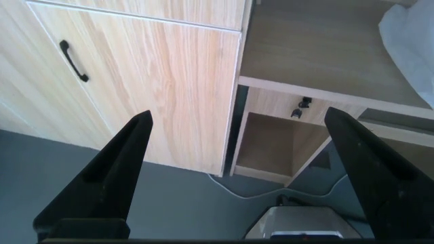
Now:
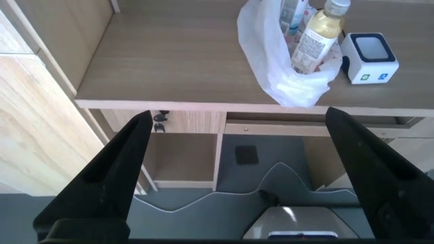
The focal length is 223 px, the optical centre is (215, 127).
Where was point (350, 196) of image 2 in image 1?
hidden
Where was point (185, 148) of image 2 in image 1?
[265, 141]
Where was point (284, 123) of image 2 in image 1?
[413, 129]
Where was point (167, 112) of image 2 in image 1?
[310, 100]
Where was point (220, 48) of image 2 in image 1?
[359, 49]
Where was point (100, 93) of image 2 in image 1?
[260, 73]
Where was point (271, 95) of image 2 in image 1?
[426, 100]
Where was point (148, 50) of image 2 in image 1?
[293, 42]
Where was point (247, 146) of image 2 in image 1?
hidden
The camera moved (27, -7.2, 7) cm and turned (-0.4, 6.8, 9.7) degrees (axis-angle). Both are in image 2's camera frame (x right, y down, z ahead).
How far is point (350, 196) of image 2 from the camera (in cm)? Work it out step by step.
Match in image 1: hidden, so can't triangulate
Depth by eye ≈ 112.7 cm
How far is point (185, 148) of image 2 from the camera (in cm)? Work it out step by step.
Match in image 1: (265, 141)
Lens distortion: small
Corrected for the turn = (265, 141) rotated by (0.4, -6.8, -9.7) degrees = (239, 133)
Disparity in x = 239 − 185 = 54 px
Pixels from centre = 239 − 215 = 24 px
Depth = (focal length × move right − pixels from centre × move ahead) ÷ disparity = (223 × 27 − 24 × 7) ÷ 54 = (6021 − 168) ÷ 54 = 5853 ÷ 54 = 108.4 cm
